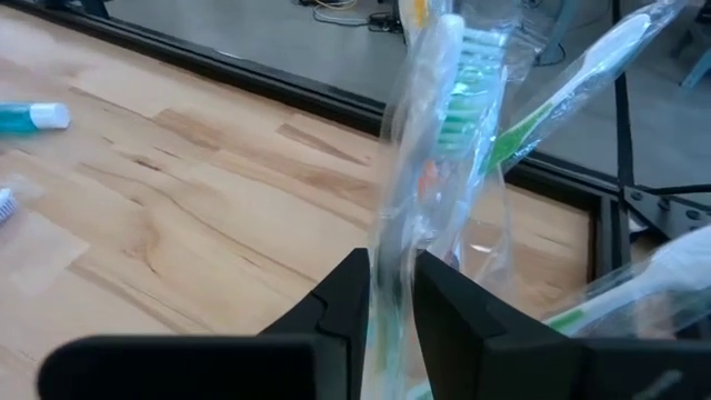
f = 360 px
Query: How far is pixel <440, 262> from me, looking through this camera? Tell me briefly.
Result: Estimated at 0.3 ft.
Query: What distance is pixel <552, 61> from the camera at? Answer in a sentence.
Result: I'd say 8.7 ft.
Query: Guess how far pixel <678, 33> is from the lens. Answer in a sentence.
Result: The depth is 10.3 ft.
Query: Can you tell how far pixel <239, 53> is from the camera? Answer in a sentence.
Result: I'd estimate 8.0 ft.
